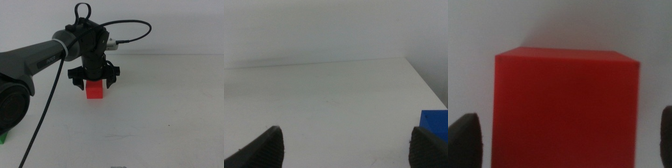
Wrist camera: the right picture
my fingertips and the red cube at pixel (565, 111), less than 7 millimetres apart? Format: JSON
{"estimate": false}
